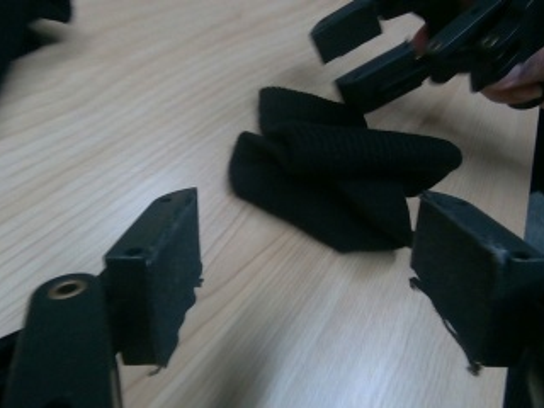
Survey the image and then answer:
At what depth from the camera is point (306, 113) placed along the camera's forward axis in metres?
0.220

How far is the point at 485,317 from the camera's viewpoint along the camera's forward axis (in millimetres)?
71

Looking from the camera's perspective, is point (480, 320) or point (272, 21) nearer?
point (480, 320)

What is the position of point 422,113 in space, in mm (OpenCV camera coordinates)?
(118, -71, 287)

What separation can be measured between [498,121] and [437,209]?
0.291m

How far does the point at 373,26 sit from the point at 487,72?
0.077 metres

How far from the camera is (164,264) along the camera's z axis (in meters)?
0.075

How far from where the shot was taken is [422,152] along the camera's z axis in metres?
0.182

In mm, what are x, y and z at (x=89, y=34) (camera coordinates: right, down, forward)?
(-111, -103, 223)

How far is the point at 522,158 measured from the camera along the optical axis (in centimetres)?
29.0

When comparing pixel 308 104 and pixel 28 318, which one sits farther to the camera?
pixel 308 104

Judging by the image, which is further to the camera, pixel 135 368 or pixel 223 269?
pixel 223 269

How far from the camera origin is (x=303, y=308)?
152 millimetres

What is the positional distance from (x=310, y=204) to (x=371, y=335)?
0.067 meters

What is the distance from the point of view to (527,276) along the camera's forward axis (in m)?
0.066

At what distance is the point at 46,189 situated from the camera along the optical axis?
15.1cm

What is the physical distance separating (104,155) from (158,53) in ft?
0.313

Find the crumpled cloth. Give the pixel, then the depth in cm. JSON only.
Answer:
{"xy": [339, 182], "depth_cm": 18.5}
